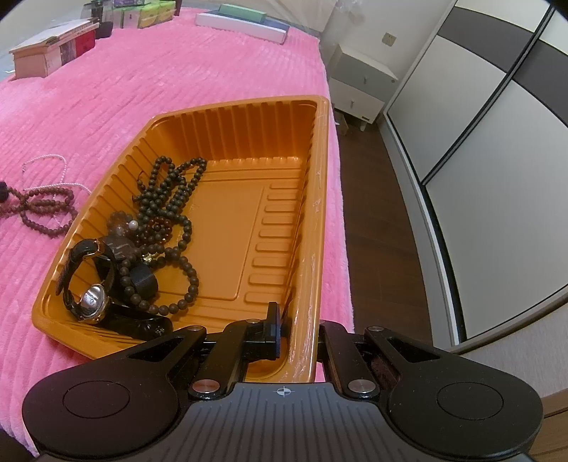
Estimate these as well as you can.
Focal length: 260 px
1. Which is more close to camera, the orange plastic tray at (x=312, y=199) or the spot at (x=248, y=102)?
The orange plastic tray at (x=312, y=199)
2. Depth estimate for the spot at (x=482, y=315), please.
0.780 m
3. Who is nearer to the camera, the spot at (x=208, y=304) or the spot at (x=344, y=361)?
The spot at (x=344, y=361)
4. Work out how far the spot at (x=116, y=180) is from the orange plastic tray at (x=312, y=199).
0.200 m
